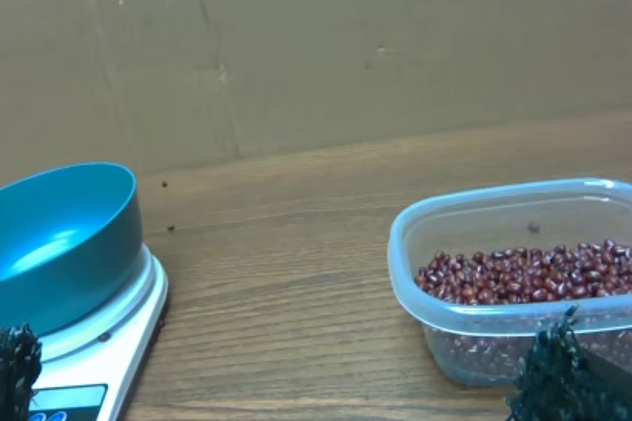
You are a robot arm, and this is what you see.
Best lateral move for the gripper to line up with the blue bowl @ x=60, y=222: left.
Increasing the gripper's distance from the white scale @ x=94, y=352 requires a lateral move to the right.
In image terms, the vertical direction the white scale @ x=94, y=352 must move to reach the blue bowl @ x=60, y=222 is up.
